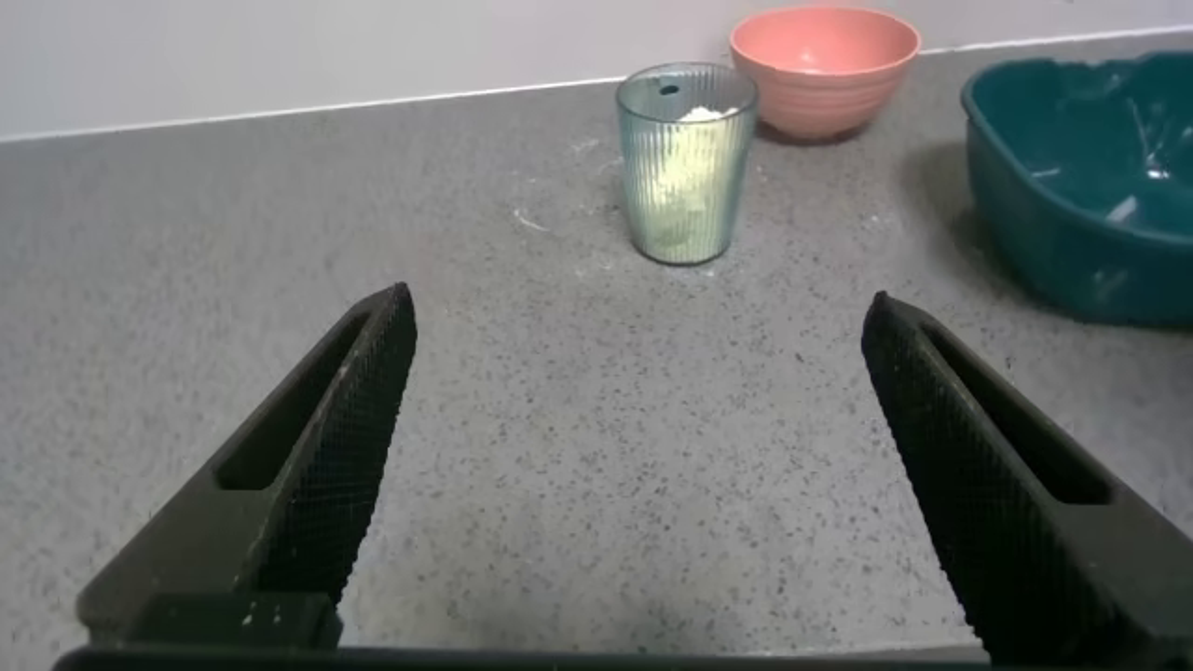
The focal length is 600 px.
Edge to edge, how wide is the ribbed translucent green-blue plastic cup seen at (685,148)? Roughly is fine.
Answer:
about 7 cm
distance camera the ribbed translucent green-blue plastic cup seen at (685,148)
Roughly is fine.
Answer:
about 34 cm
